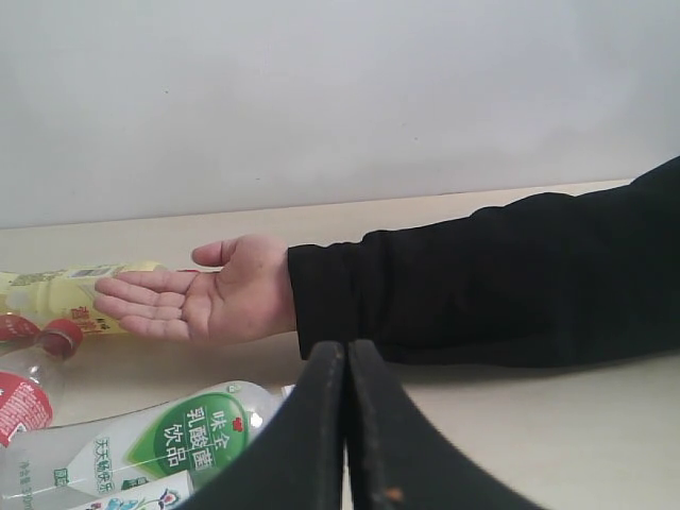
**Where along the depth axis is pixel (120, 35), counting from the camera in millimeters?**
591

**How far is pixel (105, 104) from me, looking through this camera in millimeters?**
632

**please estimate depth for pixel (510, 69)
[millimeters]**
615

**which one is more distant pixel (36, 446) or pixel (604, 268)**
pixel (604, 268)

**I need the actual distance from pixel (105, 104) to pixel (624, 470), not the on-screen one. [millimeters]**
625

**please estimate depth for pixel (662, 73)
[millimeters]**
620

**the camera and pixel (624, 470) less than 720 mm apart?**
Yes.

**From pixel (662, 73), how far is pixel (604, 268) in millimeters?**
417

